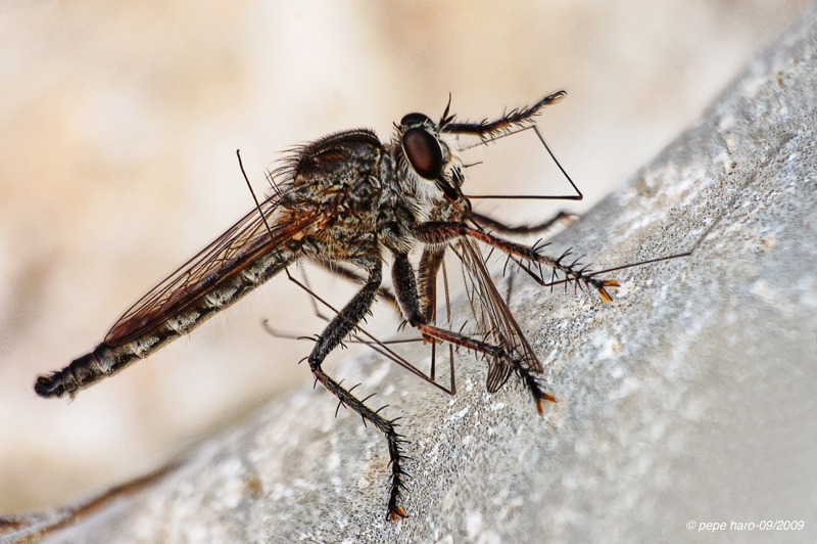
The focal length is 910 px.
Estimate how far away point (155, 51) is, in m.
0.052
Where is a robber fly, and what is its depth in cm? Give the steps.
Position in the image: (362, 234)
Opposite edges: (39, 377), (611, 279)
Size in pixels = sqrt((611 - 39)^2 + (377 - 279)^2) = 580 px
Real size: about 2.4 cm
Distance from the camera = focal length * real size / size in pixels = 910 * 2.4 / 580 = 3.8 cm
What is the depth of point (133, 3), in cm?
5.2
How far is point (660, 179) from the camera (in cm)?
3.7
